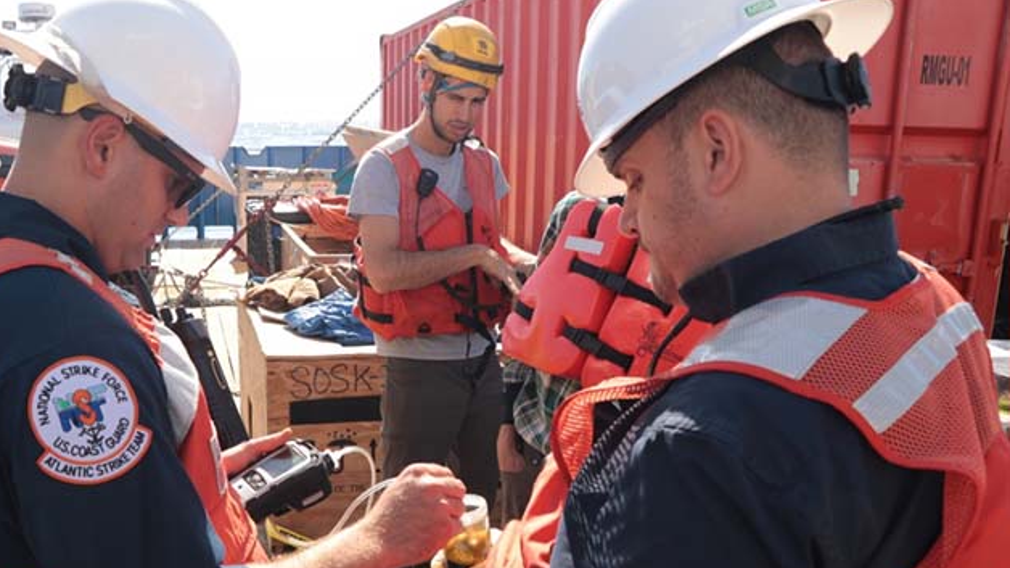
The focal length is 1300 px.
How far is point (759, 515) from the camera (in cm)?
138.0
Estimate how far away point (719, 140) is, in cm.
148.7
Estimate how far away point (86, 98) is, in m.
1.672
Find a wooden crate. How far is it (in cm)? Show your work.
Pixel: (312, 404)
Endpoints: (251, 309), (356, 496)
Size in pixels = √((356 - 251)² + (496 - 309)²) = 214 px
True size ≈ 55.7 cm
Distance = focal length · true size / size in pixels = 1300 · 55.7 / 214 = 338.4 cm
